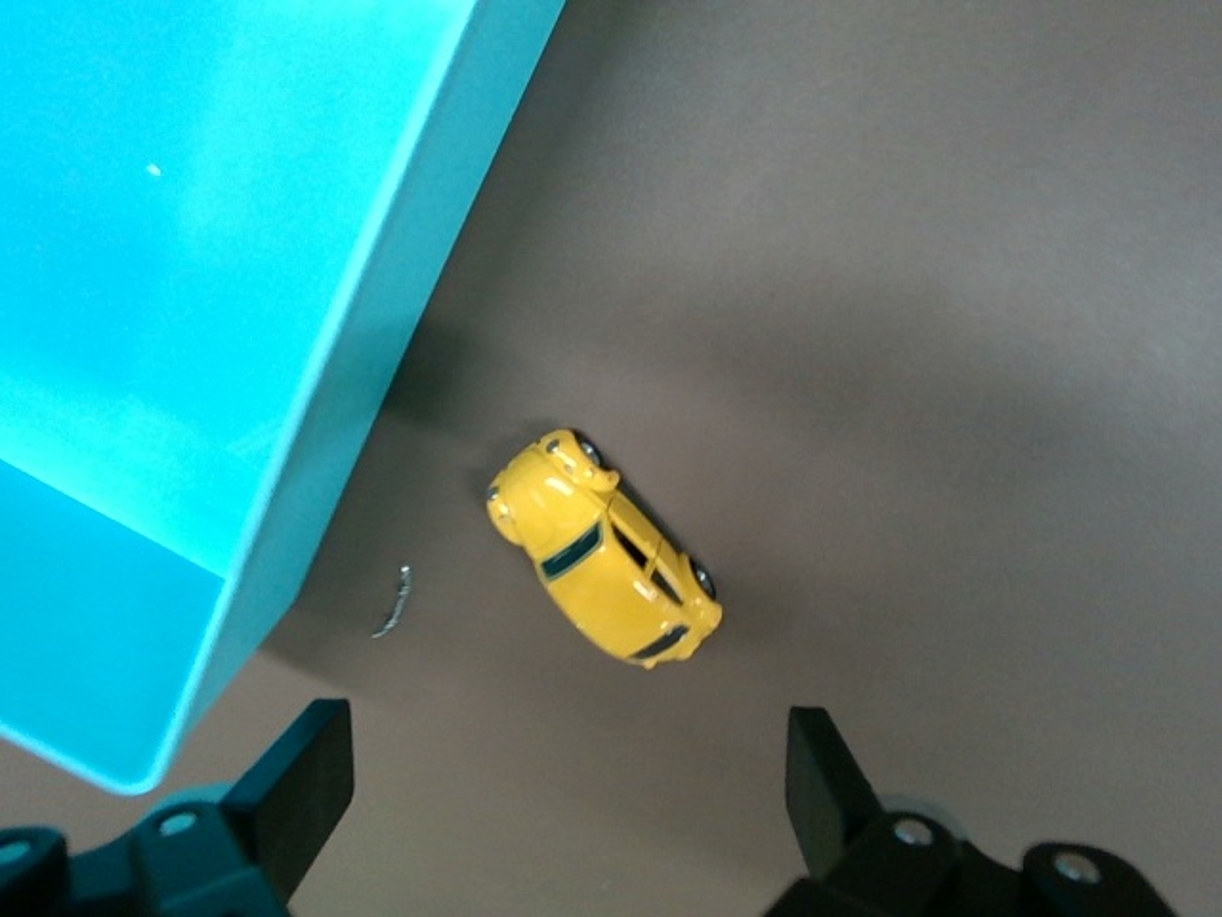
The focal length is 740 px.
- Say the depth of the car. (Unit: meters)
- Looks like 0.271 metres.
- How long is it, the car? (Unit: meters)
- Roughly 0.105 metres.
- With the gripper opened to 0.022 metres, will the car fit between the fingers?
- no
